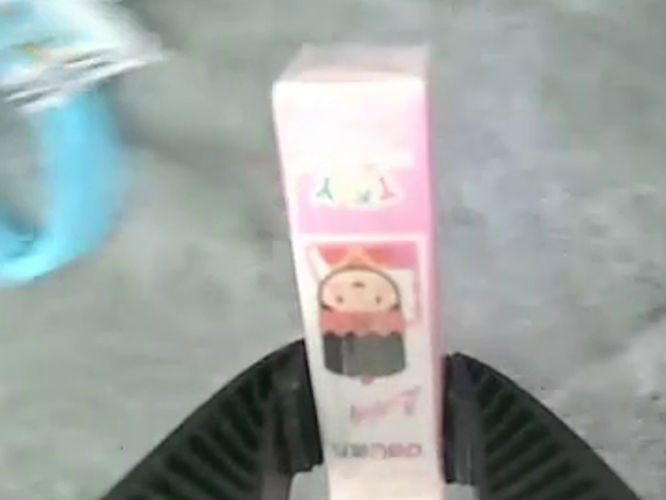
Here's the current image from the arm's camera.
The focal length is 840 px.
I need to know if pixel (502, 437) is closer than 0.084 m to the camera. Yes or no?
no
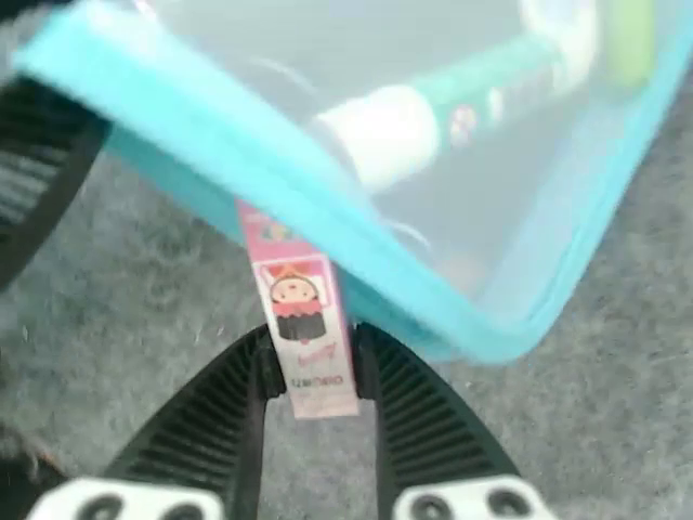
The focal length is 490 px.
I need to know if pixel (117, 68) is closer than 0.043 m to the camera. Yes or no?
no
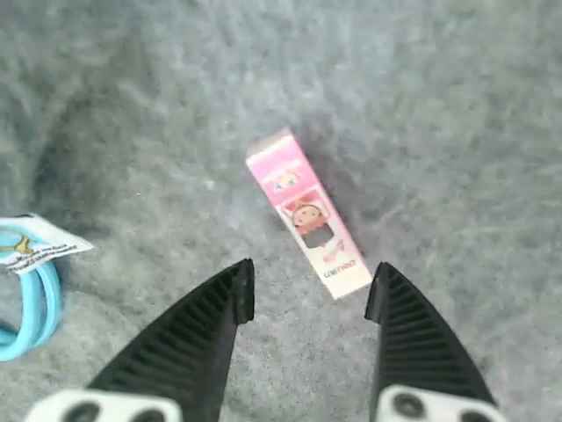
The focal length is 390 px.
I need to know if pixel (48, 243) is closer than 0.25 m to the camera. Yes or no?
yes
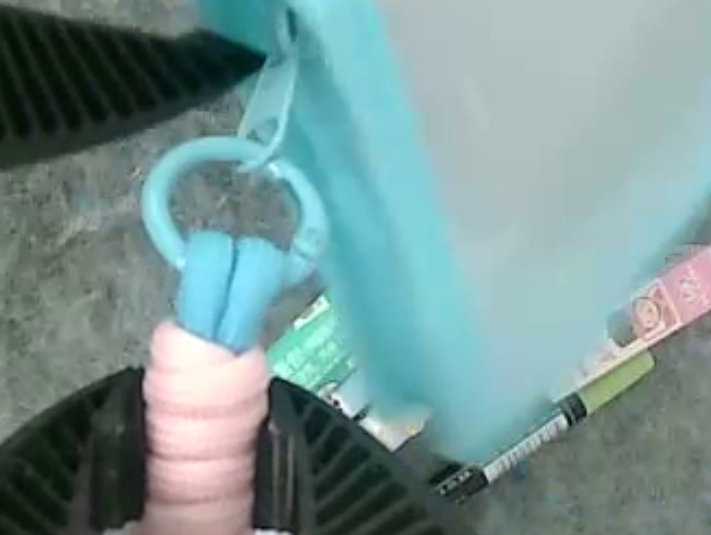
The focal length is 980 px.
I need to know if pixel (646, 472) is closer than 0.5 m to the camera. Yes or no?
yes
